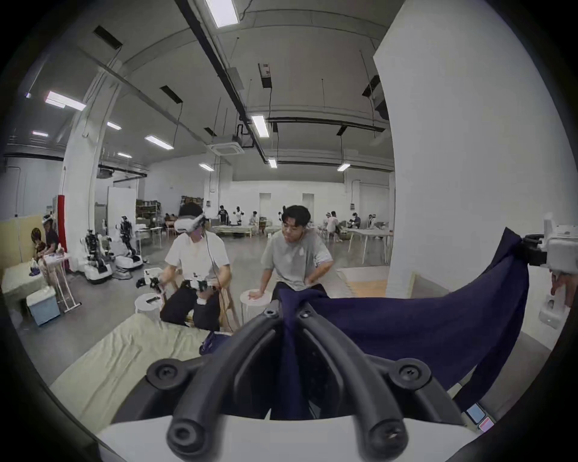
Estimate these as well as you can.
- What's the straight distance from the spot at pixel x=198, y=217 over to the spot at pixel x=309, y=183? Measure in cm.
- About 712 centimetres.
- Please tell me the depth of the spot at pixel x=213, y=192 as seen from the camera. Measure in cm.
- About 761 centimetres.
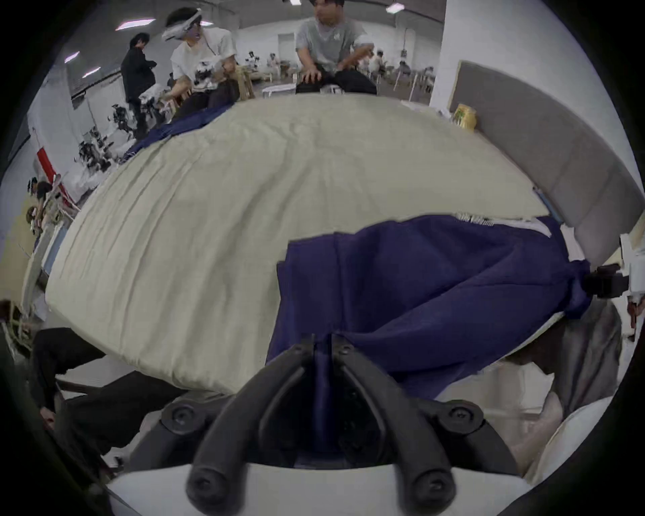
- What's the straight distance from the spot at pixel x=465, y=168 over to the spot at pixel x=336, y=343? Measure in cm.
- About 48 centimetres.
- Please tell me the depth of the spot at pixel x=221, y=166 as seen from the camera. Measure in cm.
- About 31 centimetres.
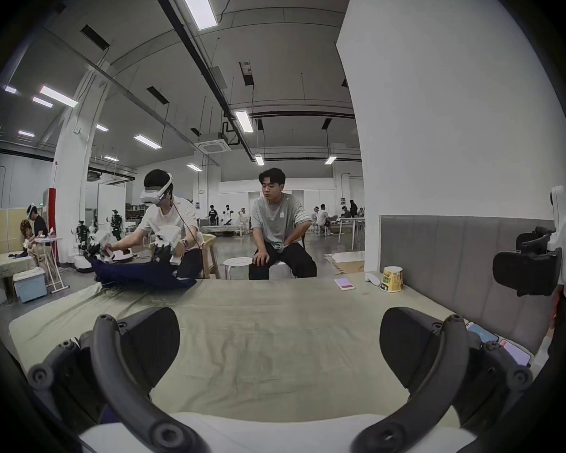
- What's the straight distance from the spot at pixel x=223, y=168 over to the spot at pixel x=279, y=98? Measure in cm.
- About 440 centimetres.
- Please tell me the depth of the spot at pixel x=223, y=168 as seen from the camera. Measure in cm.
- About 807 centimetres.
